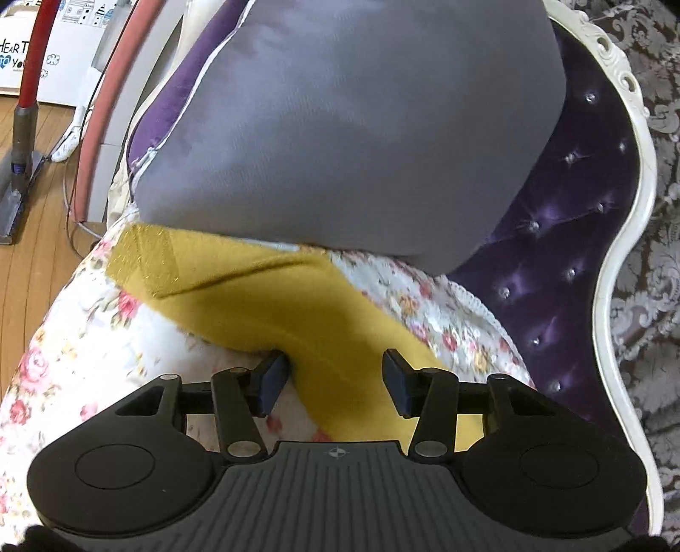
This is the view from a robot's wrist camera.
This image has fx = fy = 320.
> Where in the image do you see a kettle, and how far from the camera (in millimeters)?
not in this picture
